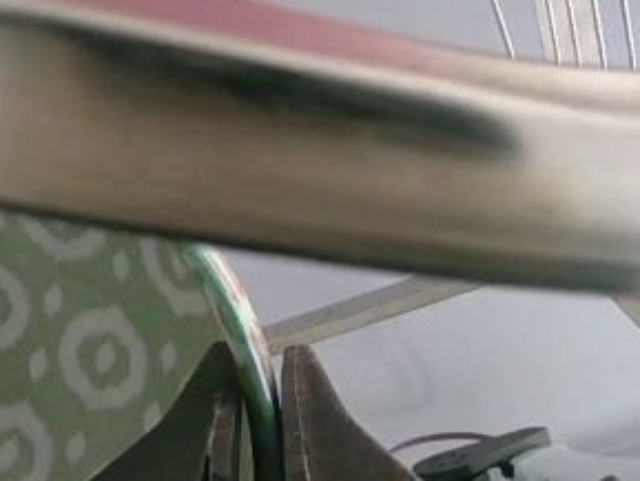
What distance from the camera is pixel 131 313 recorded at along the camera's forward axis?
157 millimetres

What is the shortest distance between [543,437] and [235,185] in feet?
2.421

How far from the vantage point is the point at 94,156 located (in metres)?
0.082

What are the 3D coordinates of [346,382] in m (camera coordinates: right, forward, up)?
(0.025, 0.847, -0.139)

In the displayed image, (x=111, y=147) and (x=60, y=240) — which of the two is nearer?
(x=111, y=147)

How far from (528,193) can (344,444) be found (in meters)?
0.035

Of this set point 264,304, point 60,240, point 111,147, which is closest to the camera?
point 111,147

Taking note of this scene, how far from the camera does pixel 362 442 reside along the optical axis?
9.7 cm

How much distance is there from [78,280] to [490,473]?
60.5cm

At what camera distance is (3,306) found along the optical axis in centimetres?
16.5

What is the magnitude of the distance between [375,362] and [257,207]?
2.517ft

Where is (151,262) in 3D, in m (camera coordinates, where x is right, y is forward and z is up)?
(-0.030, 0.151, -0.004)

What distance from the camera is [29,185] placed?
0.276 feet

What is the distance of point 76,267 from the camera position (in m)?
0.159

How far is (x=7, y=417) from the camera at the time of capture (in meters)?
0.167

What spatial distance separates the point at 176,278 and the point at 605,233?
8.3 cm

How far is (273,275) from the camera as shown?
78.2 centimetres

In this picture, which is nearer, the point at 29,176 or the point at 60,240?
the point at 29,176

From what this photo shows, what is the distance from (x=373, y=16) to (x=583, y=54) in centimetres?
25.9

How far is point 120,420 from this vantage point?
16.2 cm

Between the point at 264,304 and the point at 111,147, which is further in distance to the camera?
the point at 264,304

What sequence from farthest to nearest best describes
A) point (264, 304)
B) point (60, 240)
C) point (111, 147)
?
point (264, 304) → point (60, 240) → point (111, 147)

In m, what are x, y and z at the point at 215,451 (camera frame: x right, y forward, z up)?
(-0.012, 0.094, -0.023)
